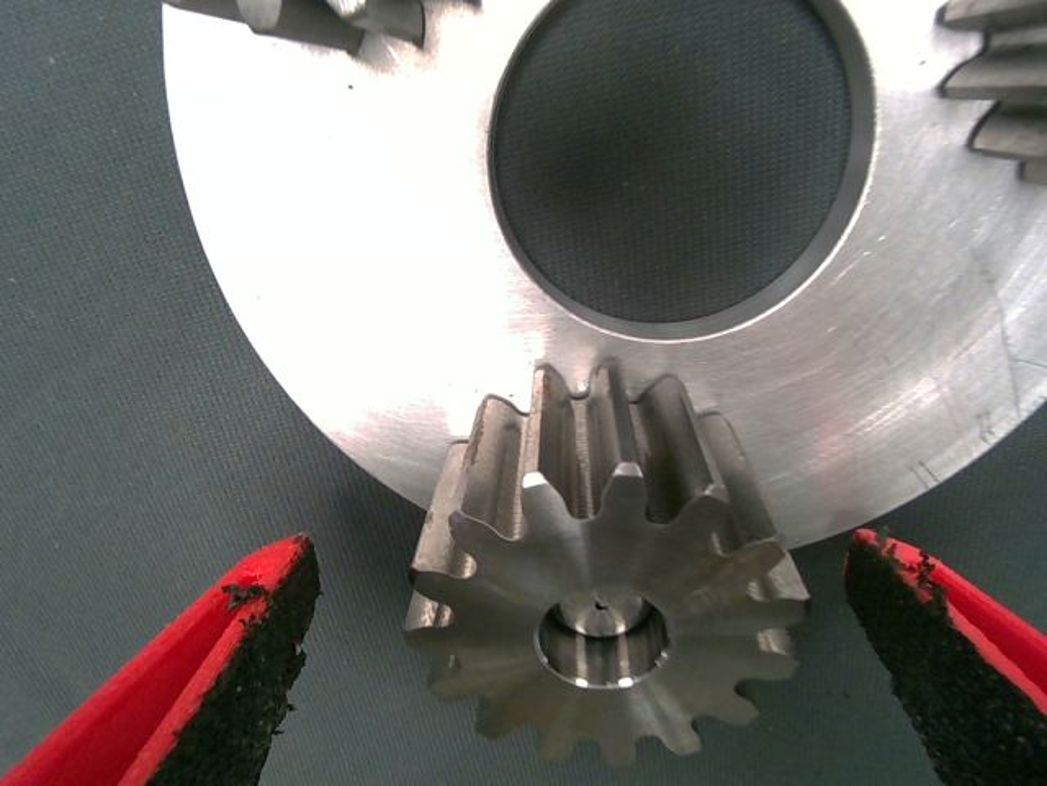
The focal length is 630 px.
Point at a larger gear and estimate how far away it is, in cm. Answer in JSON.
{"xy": [607, 573], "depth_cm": 7.8}
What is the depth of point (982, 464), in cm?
11.1
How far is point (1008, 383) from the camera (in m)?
0.098
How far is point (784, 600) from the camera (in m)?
0.078
